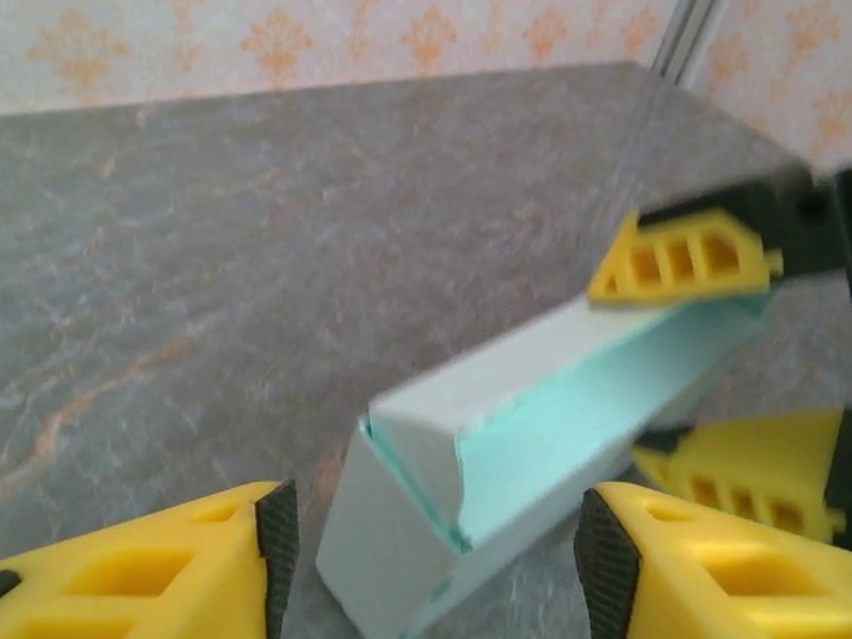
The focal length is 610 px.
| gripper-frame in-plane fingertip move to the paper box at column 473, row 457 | 0.008m to the right and 0.027m down |
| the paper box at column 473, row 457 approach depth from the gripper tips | 0.042m |
